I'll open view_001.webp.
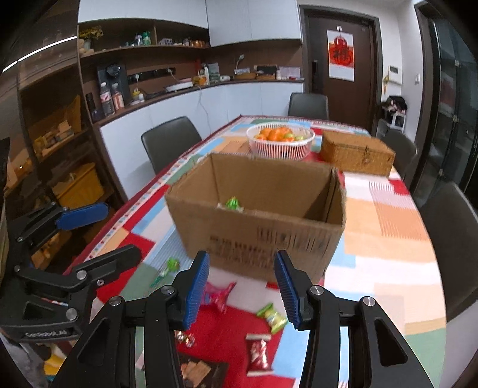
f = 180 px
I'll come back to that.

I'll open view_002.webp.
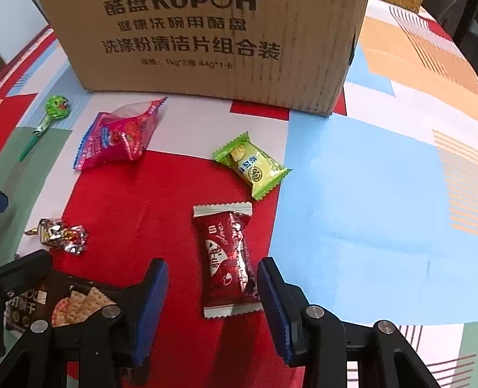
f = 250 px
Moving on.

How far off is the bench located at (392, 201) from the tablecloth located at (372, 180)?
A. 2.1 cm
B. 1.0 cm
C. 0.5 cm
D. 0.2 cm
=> A
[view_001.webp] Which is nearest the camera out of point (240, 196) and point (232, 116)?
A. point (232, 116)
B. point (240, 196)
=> B
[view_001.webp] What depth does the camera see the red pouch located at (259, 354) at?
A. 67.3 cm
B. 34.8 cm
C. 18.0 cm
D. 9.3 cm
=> C
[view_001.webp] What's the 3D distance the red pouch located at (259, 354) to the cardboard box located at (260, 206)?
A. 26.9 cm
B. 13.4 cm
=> A
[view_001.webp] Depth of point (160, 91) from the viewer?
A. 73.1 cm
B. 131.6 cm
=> B
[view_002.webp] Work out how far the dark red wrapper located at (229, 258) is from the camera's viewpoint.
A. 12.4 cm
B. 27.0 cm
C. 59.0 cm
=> A
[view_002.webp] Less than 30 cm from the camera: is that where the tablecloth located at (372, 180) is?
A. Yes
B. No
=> A
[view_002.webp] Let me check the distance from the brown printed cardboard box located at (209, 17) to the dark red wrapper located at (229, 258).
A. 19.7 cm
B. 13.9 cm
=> B
